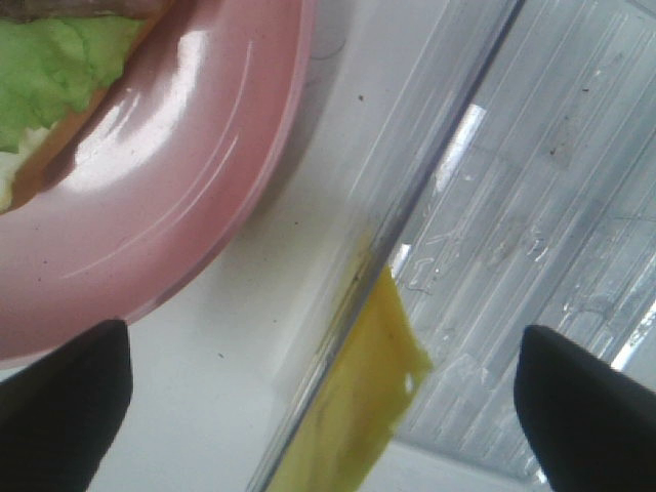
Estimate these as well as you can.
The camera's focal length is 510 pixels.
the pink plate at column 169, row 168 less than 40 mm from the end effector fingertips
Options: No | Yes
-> No
